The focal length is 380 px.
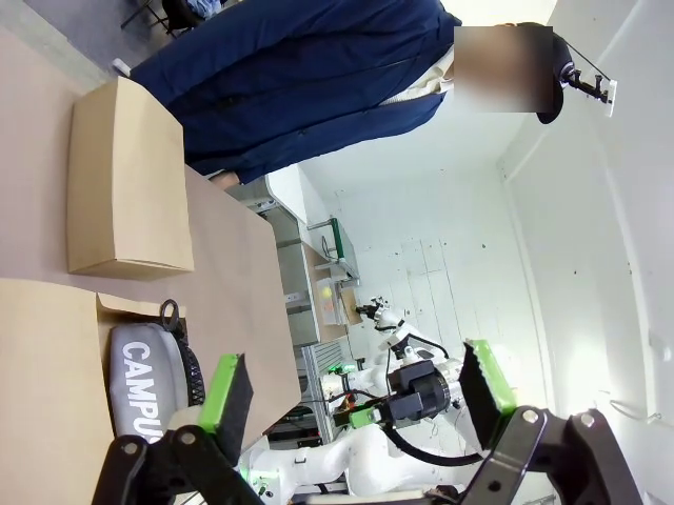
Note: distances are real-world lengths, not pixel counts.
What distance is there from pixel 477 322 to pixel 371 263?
44.13 inches

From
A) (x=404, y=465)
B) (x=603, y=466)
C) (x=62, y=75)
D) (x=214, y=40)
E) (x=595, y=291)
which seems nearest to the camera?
(x=603, y=466)

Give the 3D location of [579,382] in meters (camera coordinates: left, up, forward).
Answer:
(-1.842, -0.944, 2.384)

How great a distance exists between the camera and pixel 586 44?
169.1 centimetres

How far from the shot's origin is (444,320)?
3273mm

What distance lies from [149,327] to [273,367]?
1.913 ft

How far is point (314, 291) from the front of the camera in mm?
2043

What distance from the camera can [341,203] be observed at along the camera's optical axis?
382.0 centimetres

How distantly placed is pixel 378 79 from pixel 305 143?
0.221 m

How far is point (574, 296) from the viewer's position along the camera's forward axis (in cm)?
244.8

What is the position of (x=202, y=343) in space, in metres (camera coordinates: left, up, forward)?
(0.247, -0.157, 0.663)

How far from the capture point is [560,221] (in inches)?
100.86

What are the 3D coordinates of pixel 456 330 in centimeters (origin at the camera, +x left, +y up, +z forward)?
(-105.8, -64.4, 323.1)

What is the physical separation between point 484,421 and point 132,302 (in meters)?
0.379

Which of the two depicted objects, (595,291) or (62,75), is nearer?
(62,75)

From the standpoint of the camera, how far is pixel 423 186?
3.733 meters

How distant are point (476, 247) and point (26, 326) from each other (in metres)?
3.563

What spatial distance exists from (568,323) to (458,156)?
186.7 centimetres

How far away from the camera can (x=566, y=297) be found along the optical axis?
2588 mm

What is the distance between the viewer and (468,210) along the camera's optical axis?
3566mm

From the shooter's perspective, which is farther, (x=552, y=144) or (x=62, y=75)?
(x=552, y=144)

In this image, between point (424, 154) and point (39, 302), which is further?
point (424, 154)

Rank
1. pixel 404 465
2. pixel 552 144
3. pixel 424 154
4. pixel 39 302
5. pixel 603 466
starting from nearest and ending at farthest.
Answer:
pixel 603 466, pixel 39 302, pixel 404 465, pixel 552 144, pixel 424 154
